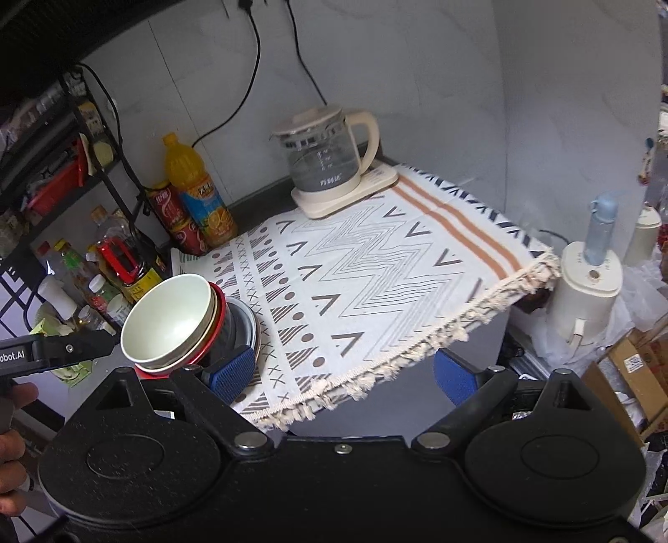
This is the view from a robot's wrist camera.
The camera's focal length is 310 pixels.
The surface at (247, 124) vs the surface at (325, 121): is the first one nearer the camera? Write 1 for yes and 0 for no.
0
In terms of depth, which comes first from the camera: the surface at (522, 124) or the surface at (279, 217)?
The surface at (522, 124) and the surface at (279, 217) differ in depth, and the closer of them is the surface at (279, 217).
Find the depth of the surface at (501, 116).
Measured from the camera, the surface at (501, 116) is 898 mm away.
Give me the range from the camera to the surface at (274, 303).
The camera sees the surface at (274, 303) at a depth of 495 mm.
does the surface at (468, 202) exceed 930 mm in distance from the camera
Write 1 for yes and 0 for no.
0
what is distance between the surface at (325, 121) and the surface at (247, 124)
Straight-line distance, the surface at (325, 121) to the surface at (247, 124): 214 mm.
